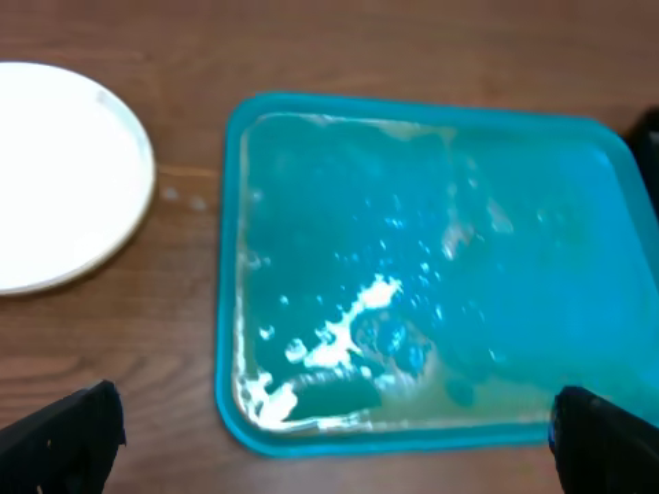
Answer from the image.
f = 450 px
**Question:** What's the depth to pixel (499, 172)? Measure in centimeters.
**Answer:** Relative to the camera, pixel (499, 172) sits at a depth of 43.1cm.

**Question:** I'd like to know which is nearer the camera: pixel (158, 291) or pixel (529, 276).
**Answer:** Of pixel (529, 276) and pixel (158, 291), the one nearer the lens is pixel (158, 291).

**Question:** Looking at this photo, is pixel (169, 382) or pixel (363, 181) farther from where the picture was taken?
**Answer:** Ranking pixel (169, 382) and pixel (363, 181) by depth, the farther comes out as pixel (363, 181).

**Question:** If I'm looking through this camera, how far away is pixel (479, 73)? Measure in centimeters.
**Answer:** Pixel (479, 73) sits 48.6cm from the camera.

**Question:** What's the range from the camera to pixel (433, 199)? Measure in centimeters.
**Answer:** Measured from the camera, pixel (433, 199) is 40.5cm away.

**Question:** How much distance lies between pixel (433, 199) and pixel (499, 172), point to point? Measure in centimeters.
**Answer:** Pixel (433, 199) and pixel (499, 172) sit about 8.1cm from each other.

